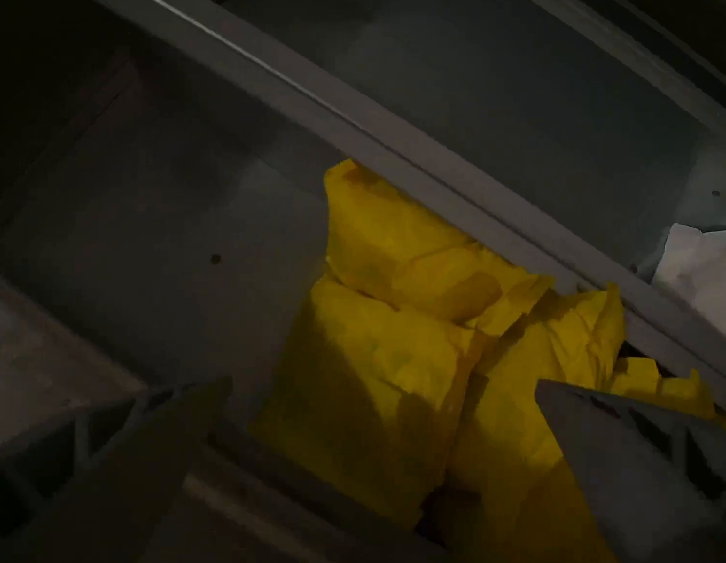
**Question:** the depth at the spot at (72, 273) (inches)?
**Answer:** Its depth is about 8.6 in.

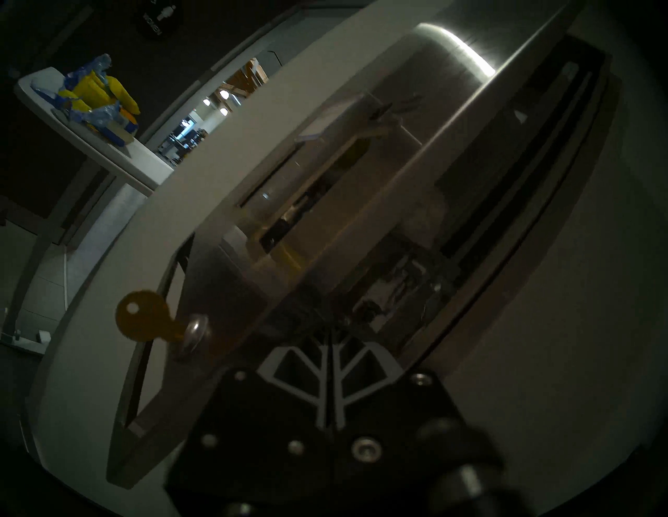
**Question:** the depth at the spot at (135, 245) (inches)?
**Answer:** Its depth is about 18.6 in.

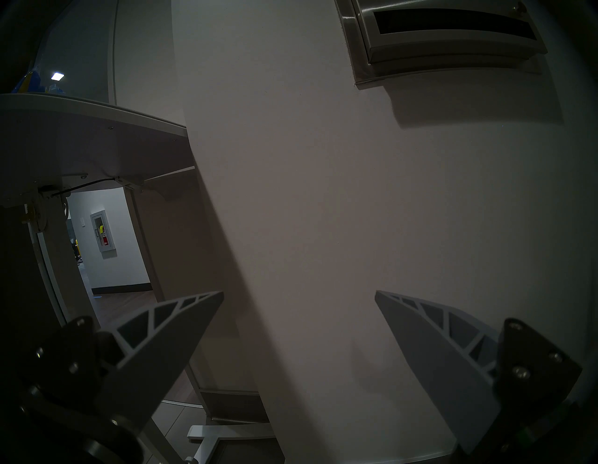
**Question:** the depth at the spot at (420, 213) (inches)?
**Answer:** Its depth is about 13.2 in.

